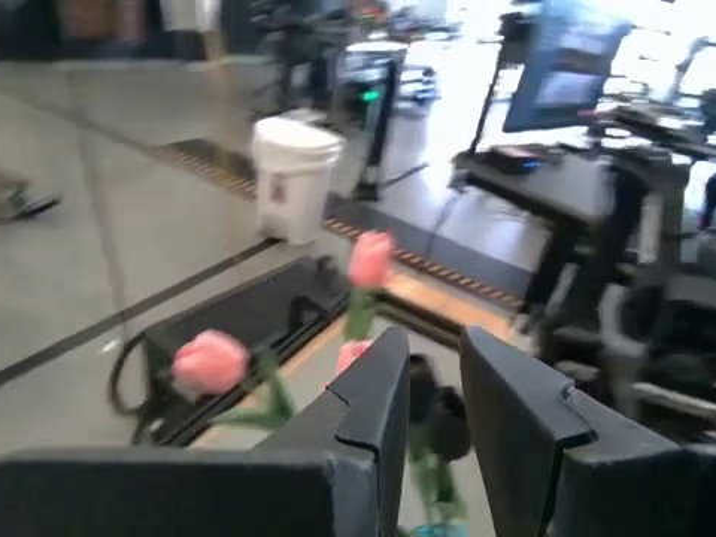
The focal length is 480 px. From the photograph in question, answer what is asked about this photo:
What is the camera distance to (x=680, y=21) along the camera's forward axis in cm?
413.2

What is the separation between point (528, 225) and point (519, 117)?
8.451ft

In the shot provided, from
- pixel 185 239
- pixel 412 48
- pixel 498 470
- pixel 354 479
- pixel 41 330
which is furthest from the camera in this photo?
pixel 412 48

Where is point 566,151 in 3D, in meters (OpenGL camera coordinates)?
(0.736, 0.413, -1.661)

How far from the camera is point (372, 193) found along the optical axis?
360.1cm

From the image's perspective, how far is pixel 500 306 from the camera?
2586 mm

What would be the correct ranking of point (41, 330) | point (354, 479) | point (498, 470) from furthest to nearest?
point (41, 330), point (498, 470), point (354, 479)

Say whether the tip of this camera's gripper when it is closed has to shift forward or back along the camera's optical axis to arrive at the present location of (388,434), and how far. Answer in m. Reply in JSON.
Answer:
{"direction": "back", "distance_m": 0.040}

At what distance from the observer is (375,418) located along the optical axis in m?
0.066

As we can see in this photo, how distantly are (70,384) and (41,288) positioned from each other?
623 millimetres

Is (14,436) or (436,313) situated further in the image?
(14,436)

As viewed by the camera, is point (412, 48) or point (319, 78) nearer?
point (319, 78)

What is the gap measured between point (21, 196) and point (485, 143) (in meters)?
2.479

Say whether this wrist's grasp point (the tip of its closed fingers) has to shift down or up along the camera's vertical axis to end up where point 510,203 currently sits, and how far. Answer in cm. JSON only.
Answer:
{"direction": "up", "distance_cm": 19.3}

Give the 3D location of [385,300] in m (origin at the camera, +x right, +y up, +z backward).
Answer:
(0.054, -0.061, -0.921)

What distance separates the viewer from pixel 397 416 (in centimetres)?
7.7

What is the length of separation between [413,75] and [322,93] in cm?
128.5

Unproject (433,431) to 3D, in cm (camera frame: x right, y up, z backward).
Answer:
(4.2, -9.0, -26.4)

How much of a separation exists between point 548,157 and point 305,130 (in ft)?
4.820

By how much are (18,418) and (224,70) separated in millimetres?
5079

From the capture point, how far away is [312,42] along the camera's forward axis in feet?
14.579

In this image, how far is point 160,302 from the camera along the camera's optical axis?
2.160 meters

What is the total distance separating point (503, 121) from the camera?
3.895 feet

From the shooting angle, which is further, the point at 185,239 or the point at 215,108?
the point at 215,108

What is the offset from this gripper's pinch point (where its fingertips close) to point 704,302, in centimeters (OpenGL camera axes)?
(24.4, -0.5, -23.6)

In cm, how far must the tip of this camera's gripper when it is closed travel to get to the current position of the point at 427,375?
18.8

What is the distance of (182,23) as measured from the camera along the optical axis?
520.7 cm
